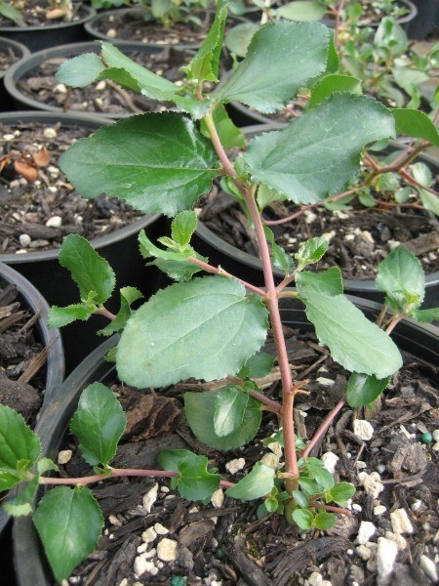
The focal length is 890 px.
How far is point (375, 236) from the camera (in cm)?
51.0
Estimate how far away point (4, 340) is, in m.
0.40
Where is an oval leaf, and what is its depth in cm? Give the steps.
Location: (141, 163)
Edge pixels: (59, 163), (216, 163)
Span in the image = 216 - 59 = 157 px
Physical span ≈ 5.3 cm
Depth = focal length × physical span / span in the image = 890 × 5.3 / 157 = 30.0 cm
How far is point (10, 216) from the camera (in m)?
0.51
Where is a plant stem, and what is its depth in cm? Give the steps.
Location: (271, 310)
Edge pixels: (210, 116), (295, 485)
Span in the image = √((295 - 210)² + (485 - 116)²) = 379 px
Physical span ≈ 12.8 cm
Depth = focal length × physical span / span in the image = 890 × 12.8 / 379 = 30.1 cm
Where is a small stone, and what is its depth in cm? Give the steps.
Location: (385, 557)
Edge pixels: (383, 577), (387, 539)
Span in the image = √((387 - 383)² + (577 - 539)²) = 38 px
Physical span ≈ 1.3 cm
Depth = focal length × physical span / span in the image = 890 × 1.3 / 38 = 30.4 cm
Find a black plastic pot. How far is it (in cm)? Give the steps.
Location: (136, 18)
Edge pixels: (85, 25), (243, 21)
Span in the image = √((243 - 85)² + (25 - 21)²) = 158 px
Physical span ≈ 14.8 cm
Depth = focal length × physical span / span in the image = 890 × 14.8 / 158 = 83.4 cm
